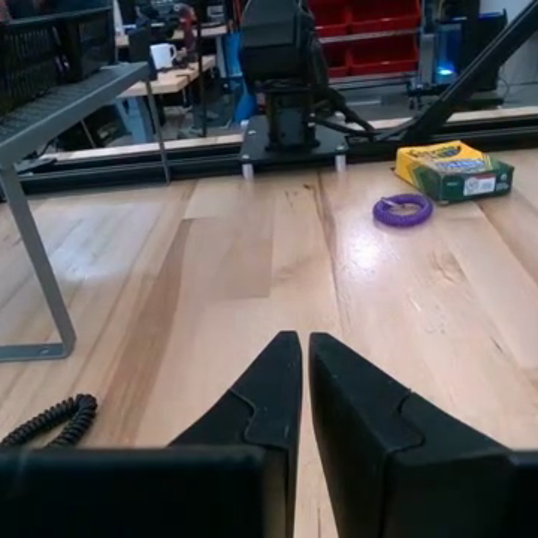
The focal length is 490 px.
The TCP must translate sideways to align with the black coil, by 11.1 cm left.
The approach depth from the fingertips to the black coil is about 12.3 cm.
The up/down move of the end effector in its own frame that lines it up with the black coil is 10.4 cm down.
